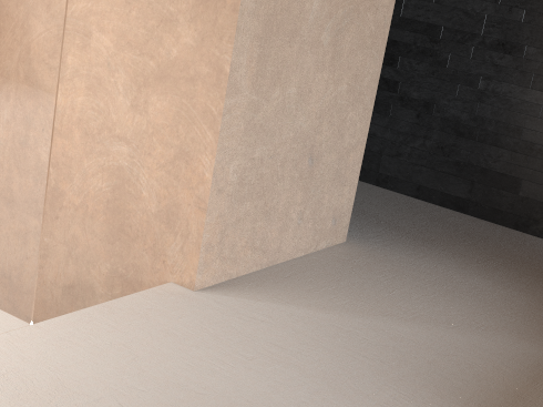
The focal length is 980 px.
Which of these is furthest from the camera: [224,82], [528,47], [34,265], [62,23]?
[528,47]

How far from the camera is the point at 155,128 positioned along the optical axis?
14.9ft

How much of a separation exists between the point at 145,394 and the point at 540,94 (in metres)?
3.93

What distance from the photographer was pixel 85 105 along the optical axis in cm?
476

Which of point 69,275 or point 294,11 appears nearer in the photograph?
point 294,11

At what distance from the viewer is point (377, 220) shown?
627 cm

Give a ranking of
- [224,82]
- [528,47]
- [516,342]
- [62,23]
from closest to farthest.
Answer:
[62,23] → [224,82] → [516,342] → [528,47]

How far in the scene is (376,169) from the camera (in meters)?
7.15

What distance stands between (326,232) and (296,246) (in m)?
0.30

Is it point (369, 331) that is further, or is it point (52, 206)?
point (52, 206)

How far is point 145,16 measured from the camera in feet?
14.7

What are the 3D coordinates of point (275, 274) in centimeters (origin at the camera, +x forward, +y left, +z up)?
(495, -2, -36)

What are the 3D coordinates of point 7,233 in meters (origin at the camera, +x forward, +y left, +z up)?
(3.65, 0.97, -0.11)

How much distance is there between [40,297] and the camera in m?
5.11

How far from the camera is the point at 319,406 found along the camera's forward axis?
11.9ft

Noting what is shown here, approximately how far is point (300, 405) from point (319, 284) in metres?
1.36

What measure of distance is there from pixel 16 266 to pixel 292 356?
1.15 metres

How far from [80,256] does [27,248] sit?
116cm

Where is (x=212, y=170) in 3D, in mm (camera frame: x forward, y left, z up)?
(4385, 261, 147)

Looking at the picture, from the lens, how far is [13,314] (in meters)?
3.80

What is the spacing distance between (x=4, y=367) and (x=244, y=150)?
155cm

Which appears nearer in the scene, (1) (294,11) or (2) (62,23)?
(2) (62,23)

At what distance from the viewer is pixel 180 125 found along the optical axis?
4452 millimetres
